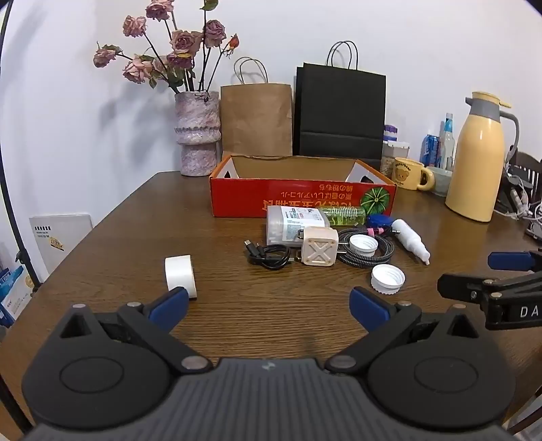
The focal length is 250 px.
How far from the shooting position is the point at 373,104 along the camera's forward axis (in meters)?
0.624

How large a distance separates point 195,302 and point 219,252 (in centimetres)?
9.9

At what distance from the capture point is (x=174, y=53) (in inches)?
17.97

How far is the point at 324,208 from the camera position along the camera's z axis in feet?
1.340

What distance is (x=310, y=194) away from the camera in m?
0.418

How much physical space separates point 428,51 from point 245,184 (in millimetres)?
883

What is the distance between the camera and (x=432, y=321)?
2.96 inches

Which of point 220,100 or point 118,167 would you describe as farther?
point 118,167

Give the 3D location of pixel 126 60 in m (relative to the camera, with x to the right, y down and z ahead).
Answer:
(-0.473, -0.550, 0.605)

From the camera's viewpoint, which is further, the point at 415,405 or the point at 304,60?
the point at 304,60

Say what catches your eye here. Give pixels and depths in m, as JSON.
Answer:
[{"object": "tape roll", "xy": [181, 275], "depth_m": 0.225}, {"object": "wooden table", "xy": [111, 258], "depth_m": 0.310}]

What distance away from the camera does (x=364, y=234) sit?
351mm

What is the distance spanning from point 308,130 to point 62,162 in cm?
91.9

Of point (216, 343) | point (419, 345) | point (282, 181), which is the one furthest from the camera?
point (282, 181)

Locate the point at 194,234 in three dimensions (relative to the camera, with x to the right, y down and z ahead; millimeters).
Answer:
(-116, 13, 382)

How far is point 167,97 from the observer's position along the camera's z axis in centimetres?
68.3

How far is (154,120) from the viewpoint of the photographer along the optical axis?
0.710 metres

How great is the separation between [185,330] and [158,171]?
0.702 m
